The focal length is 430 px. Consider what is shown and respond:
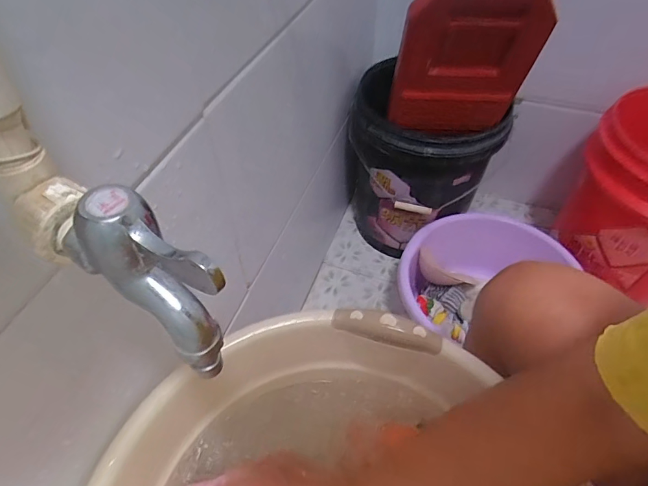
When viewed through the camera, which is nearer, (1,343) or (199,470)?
(1,343)

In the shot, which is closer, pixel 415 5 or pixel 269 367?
pixel 269 367

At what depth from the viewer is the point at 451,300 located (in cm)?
88.8

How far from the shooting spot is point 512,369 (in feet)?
1.356

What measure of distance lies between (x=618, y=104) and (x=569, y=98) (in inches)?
5.49

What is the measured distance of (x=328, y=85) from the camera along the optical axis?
111.1 centimetres

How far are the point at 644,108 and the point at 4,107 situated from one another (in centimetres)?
100.8

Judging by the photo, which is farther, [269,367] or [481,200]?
[481,200]

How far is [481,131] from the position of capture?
785 mm

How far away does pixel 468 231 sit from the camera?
2.964 ft

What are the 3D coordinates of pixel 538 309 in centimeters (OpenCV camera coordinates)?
(19.9, 6.2, 39.9)

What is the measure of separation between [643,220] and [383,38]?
0.764 m

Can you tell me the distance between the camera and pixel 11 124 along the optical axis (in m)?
0.191

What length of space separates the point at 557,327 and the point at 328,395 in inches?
10.15

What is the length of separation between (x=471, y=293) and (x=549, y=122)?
1.522ft

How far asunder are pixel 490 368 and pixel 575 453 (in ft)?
0.432

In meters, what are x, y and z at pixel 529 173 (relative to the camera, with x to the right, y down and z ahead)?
(0.540, -0.183, 1.132)

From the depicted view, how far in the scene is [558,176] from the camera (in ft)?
3.689

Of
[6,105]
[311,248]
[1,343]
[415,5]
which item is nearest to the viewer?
[6,105]

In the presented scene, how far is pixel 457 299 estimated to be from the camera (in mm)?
888

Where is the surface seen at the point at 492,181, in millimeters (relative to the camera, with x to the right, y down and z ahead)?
(458, -166, 1167)

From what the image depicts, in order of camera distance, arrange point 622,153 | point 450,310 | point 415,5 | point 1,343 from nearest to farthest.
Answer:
point 1,343 < point 415,5 < point 622,153 < point 450,310

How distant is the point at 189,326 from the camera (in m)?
0.187
